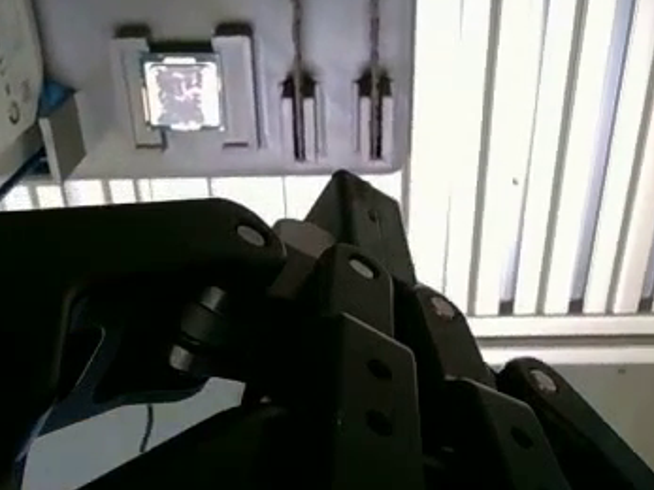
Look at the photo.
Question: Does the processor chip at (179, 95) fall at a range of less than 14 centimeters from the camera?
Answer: no

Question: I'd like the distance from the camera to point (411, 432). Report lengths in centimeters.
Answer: approx. 8.3 centimeters

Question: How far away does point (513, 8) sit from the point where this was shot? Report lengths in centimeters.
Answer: approx. 34.3 centimeters

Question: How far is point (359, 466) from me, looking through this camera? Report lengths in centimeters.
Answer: approx. 7.4 centimeters

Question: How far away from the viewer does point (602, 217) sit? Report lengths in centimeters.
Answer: approx. 39.6 centimeters

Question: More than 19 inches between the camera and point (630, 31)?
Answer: no

